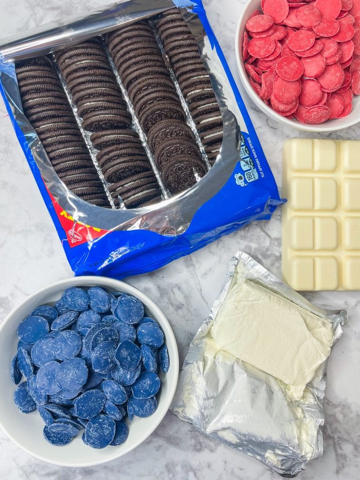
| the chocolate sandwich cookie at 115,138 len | 44 millimeters. |
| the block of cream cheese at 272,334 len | 107 millimeters. |
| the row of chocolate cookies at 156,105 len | 158 millimeters. |
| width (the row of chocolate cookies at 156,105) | 41 millimeters. |
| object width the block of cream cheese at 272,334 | 70 millimeters. |
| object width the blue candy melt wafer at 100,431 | 32 millimeters. |
